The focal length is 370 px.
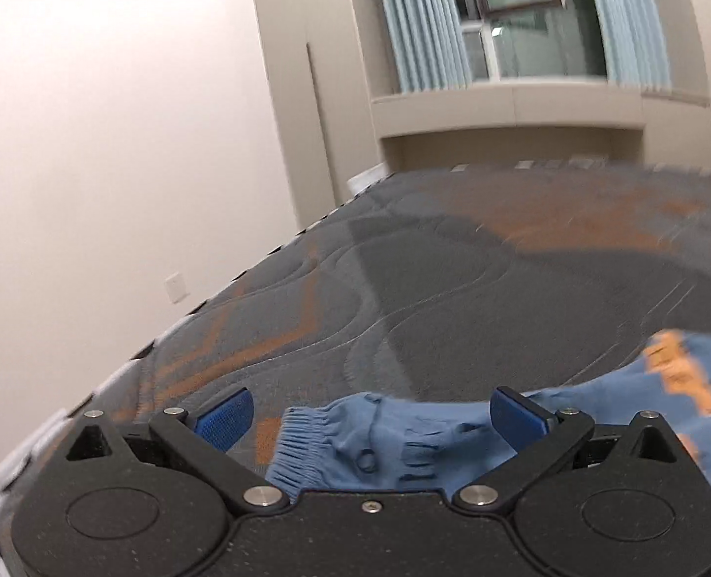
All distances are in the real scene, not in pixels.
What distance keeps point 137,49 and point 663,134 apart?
236.7 cm

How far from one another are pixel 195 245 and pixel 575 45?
8.772ft

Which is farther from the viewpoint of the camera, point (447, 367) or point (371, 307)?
point (371, 307)

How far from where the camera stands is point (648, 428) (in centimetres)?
6.9

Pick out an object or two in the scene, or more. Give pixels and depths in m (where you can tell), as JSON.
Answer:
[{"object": "mattress", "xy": [466, 297], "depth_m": 0.359}, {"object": "pants", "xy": [663, 405]}, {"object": "cream wall", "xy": [97, 159], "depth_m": 0.979}]

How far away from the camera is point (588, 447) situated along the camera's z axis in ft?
0.250

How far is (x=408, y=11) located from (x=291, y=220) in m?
1.477

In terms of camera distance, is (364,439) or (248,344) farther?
(248,344)

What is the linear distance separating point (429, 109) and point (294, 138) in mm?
734

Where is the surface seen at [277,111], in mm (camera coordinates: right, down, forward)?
(-438, -977, 1833)

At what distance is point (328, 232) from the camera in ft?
2.220

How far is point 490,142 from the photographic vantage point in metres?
1.871

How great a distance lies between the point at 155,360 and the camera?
0.354m

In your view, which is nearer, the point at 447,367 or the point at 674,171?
the point at 447,367

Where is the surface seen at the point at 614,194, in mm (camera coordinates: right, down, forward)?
(584, -221, 665)

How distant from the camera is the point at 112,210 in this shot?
106.1 cm

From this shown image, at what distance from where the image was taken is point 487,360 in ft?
0.858

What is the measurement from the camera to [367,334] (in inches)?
12.95
